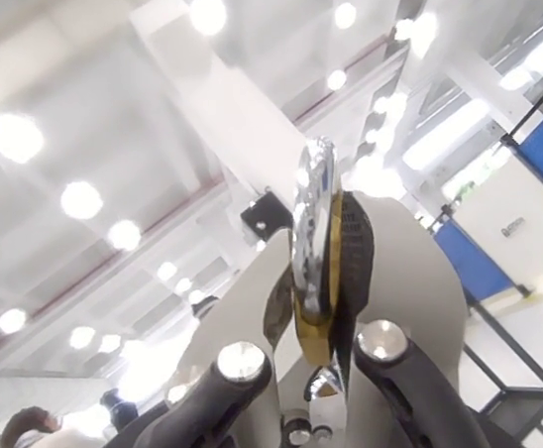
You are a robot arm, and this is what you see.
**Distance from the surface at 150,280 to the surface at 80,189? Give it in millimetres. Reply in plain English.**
The distance separating the surface at 80,189 and the surface at 150,280 is roughly 2216 millimetres.

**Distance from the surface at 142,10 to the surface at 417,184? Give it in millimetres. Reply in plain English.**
The distance separating the surface at 417,184 and the surface at 142,10 is roughly 4923 millimetres.

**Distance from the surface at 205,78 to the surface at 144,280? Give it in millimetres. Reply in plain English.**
The distance separating the surface at 144,280 and the surface at 205,78 is roughly 3931 millimetres.

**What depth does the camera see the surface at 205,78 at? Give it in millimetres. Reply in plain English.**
Seen from the camera, the surface at 205,78 lies at a depth of 3367 millimetres.

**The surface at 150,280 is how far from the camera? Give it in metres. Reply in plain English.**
Relative to the camera, the surface at 150,280 sits at a depth of 6.727 metres.

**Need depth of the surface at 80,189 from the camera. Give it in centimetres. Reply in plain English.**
The z-distance from the camera to the surface at 80,189 is 481.3 centimetres.

